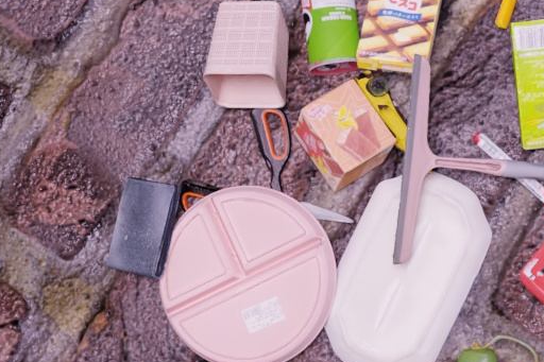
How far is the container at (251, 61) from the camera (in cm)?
121.9
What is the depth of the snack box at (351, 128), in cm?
118.9
